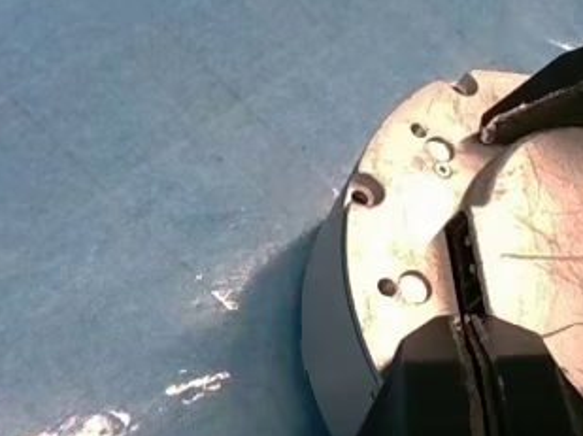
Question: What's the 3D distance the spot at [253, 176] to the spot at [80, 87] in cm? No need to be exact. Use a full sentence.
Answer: distance from the spot at [253, 176] to the spot at [80, 87] is roughly 4 centimetres

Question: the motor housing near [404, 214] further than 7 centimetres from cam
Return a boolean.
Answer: True

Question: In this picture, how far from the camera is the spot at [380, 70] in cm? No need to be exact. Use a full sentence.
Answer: The distance between the lens and the spot at [380, 70] is 18 centimetres.

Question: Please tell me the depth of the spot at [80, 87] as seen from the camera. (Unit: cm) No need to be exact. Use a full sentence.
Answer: The spot at [80, 87] is at a depth of 15 centimetres.

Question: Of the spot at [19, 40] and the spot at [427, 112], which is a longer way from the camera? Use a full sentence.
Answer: For the spot at [19, 40] versus the spot at [427, 112], the deeper object is the spot at [19, 40].

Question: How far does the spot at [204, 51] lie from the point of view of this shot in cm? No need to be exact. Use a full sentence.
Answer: The camera sees the spot at [204, 51] at a depth of 17 centimetres.

